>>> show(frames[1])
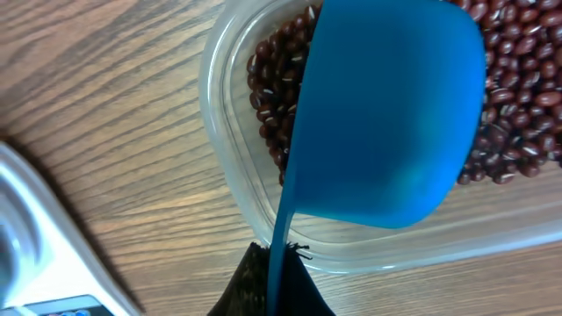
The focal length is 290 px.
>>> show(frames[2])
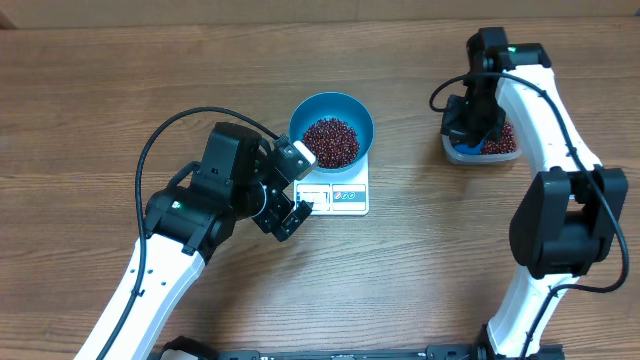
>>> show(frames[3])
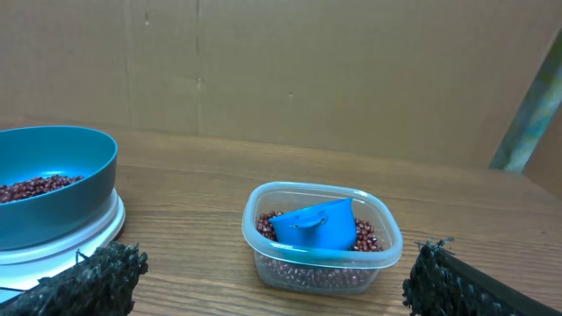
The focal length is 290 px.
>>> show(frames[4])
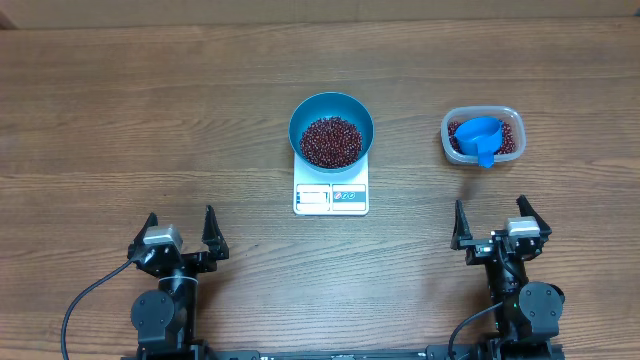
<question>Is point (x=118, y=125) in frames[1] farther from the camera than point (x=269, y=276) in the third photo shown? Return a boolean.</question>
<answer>false</answer>
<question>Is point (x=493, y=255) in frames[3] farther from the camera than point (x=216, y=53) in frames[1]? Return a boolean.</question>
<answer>true</answer>
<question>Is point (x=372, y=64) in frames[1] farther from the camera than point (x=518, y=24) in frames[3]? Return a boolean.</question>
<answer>false</answer>
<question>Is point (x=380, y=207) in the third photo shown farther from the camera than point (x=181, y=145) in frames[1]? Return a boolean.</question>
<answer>true</answer>
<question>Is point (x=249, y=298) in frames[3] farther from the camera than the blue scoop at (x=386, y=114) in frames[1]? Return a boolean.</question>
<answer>true</answer>
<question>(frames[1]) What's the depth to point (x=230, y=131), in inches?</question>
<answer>6.9 inches</answer>
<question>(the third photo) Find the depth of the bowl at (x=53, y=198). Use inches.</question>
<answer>9.6 inches</answer>
